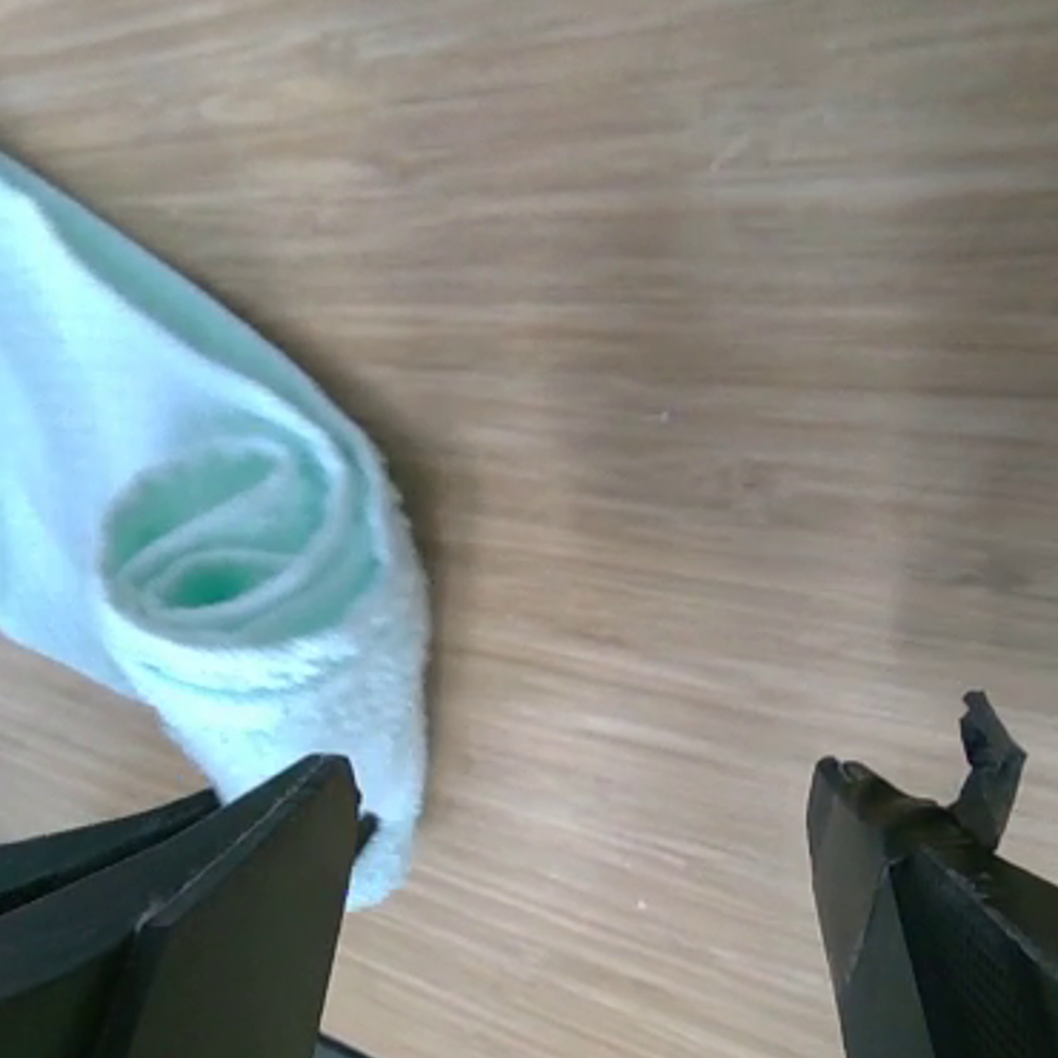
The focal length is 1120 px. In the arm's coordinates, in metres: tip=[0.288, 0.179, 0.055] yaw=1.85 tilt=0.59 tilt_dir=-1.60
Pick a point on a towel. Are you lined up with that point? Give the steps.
Towel: pixel (158, 507)
Going straight down, the gripper lands at: (726, 604)
Error right in the image ≈ -0.098 m
Error up in the image ≈ -0.001 m
Image right, in the arm's axes = (cos(yaw), sin(yaw)) = (cos(1.85), sin(1.85)) = (-0.276, 0.961)
Image up, in the arm's axes = (-sin(yaw), cos(yaw)) = (-0.961, -0.276)
Move = error right × image right + error up × image up = -0.098 × (-0.276, 0.961) + (-0.001) × (-0.961, -0.276) = (0.028, -0.094) m
New position = tip + move = (0.288, 0.179) + (0.028, -0.094) = (0.316, 0.085) m
Length of the move = √(0.028² + (-0.094)²) = 0.098 m
Lined up (within 0.02 m)? 0.098 ≥ 0.02, so no
